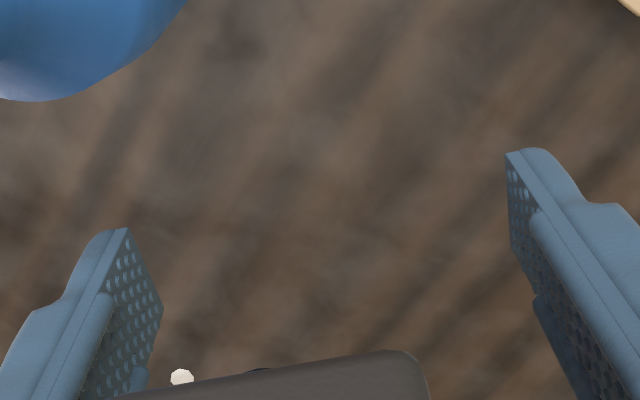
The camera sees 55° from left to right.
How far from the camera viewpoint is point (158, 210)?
1.165ft

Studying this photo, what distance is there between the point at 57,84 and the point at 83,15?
20mm

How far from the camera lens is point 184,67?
1.028ft

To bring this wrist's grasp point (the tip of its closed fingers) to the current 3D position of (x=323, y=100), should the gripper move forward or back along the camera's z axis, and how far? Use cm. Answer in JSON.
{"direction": "forward", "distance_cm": 16.6}

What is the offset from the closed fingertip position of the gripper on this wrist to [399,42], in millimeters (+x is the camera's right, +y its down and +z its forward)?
(40, -89, 152)

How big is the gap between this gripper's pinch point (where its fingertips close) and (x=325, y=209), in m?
0.20

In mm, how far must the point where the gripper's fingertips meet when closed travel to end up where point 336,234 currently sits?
209

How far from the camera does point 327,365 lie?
5.5 cm

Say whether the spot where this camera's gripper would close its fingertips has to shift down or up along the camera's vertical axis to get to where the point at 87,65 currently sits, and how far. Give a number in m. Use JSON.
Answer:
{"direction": "up", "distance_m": 0.039}

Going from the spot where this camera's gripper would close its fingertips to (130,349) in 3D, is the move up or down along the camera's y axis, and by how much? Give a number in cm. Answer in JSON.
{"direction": "down", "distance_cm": 2.5}

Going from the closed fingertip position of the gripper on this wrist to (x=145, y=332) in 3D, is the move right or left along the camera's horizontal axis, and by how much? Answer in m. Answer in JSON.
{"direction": "left", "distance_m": 0.044}

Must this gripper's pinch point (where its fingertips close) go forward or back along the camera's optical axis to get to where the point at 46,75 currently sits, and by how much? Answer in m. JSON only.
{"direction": "back", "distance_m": 0.028}

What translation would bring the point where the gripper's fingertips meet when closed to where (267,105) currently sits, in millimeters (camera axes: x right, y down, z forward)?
(-29, -60, 167)

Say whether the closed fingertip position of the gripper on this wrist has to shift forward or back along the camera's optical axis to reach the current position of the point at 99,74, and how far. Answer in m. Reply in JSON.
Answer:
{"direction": "back", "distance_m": 0.019}

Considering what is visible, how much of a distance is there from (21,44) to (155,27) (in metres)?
0.04

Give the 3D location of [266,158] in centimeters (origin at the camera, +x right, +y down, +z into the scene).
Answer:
(-3.0, -2.3, 34.0)

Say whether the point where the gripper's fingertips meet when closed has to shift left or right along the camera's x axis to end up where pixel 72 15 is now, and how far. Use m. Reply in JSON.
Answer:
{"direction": "left", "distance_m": 0.050}

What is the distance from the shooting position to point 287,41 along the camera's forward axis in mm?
308

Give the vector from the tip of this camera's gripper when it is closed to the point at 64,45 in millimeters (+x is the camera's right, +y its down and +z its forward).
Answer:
(-53, -41, -33)
